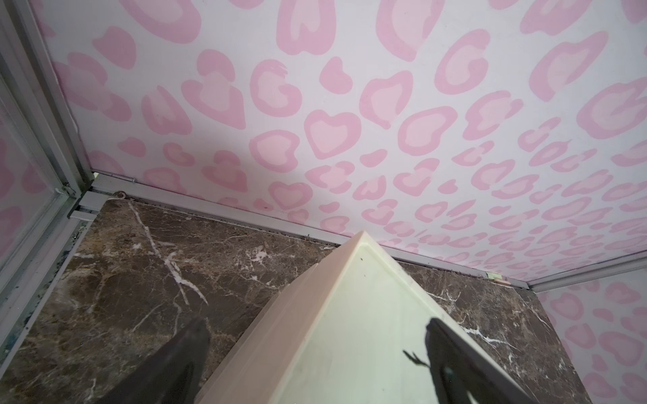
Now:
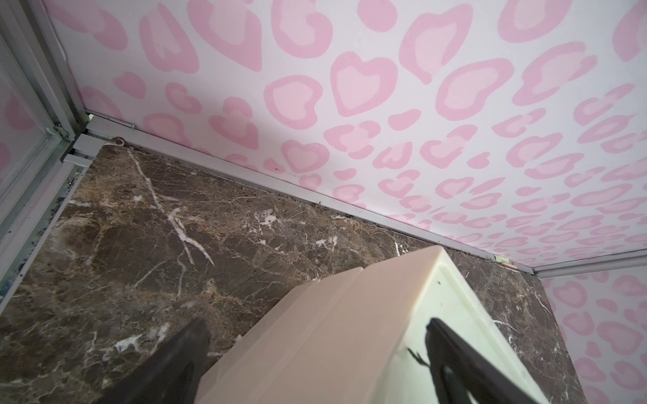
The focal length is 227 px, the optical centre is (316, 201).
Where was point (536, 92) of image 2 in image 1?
[481, 128]
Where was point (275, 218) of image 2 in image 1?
[266, 254]
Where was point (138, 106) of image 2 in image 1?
[139, 163]
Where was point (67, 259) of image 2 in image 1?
[70, 309]
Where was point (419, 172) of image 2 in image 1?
[396, 201]
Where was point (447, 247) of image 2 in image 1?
[437, 268]
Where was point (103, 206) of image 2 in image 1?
[105, 256]
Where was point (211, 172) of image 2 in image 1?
[204, 215]
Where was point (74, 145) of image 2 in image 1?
[80, 202]
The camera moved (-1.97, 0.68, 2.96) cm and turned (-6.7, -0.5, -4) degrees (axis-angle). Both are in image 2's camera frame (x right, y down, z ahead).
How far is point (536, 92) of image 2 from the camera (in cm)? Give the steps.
Same point in image 1: (481, 128)
Lens distortion: small
Without the rotation = (481, 128) rotated by (6.7, 0.5, 4) degrees = (497, 109)
Disparity in x = 497 - 536 = -39 px
Pixels from centre = 497 - 316 = 181 px
Depth = (focal length × move right - pixels from centre × move ahead) / disparity = (227 × (-1.97) - 181 × 2.96) / (-39) = (-447.19 - 535.76) / (-39) = -982.95 / (-39) = 25.2 cm
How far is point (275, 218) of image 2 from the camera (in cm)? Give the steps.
Same point in image 1: (266, 254)
Lens distortion: small
Without the rotation = (266, 254) rotated by (6.7, 0.5, 4) degrees = (266, 223)
Disparity in x = 266 - 275 = -9 px, too small to triangulate
Depth ≈ 33.5 cm
